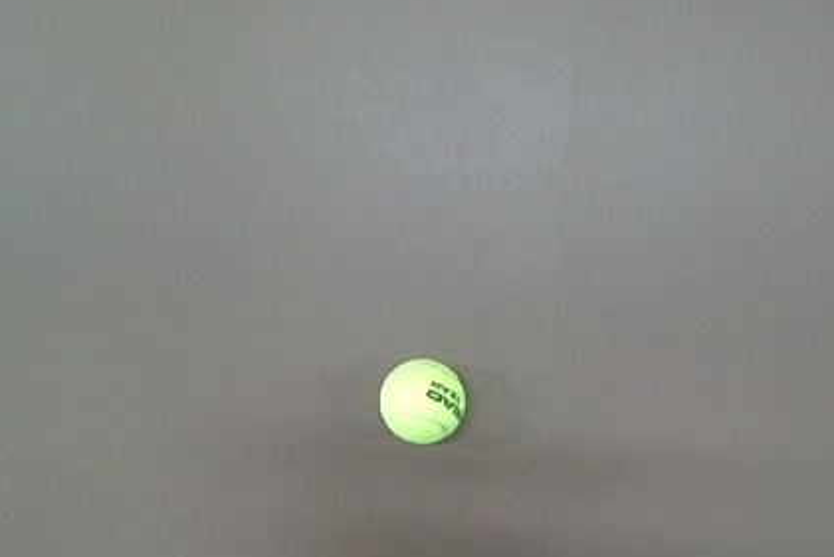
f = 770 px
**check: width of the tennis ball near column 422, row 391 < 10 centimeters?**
Yes.

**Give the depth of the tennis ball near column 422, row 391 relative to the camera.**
About 22.4 inches.

